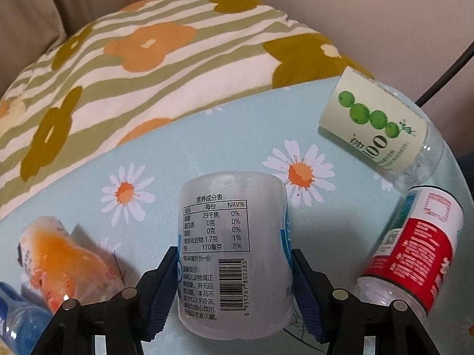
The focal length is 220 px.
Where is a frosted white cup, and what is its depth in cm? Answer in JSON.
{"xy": [234, 252], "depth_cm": 8.5}
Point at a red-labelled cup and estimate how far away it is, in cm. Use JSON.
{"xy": [417, 252], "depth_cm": 9.6}
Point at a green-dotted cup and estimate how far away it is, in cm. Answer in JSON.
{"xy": [378, 133], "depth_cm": 13.3}
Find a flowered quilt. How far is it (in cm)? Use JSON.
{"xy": [149, 59], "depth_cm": 48.6}
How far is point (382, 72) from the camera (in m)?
0.471
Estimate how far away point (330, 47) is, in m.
0.317
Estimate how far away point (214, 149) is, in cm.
17.9
